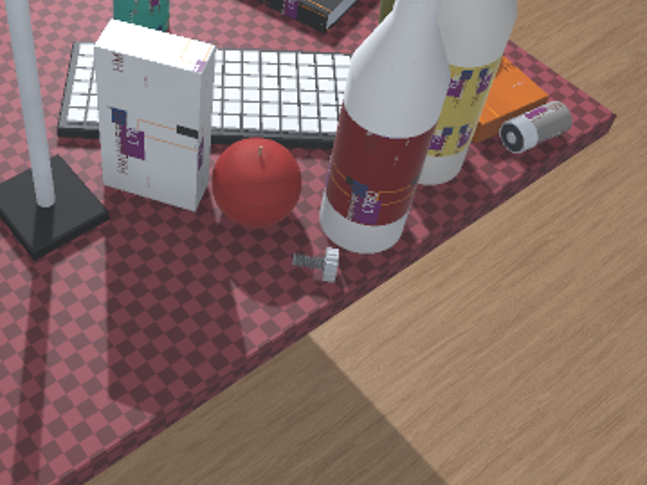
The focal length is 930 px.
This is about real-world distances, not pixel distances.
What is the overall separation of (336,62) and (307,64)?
30mm

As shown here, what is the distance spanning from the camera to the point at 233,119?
2.940ft

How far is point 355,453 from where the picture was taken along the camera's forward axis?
4.877 feet

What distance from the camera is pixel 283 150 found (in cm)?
81.2

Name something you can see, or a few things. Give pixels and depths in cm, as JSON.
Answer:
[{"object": "box", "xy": [155, 112], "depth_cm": 75.3}, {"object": "bottle", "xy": [476, 20], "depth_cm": 74.8}]

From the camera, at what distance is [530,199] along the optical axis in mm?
1852

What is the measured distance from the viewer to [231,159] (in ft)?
2.615

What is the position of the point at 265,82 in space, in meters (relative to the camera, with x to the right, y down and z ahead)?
(-0.058, -0.163, 0.934)

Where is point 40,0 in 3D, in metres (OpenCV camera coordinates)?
(-0.315, -0.271, 0.993)

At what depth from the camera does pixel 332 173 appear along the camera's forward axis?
0.796 m

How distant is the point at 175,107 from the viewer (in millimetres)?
743

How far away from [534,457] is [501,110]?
76.4 cm

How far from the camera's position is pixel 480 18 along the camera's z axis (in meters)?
0.747
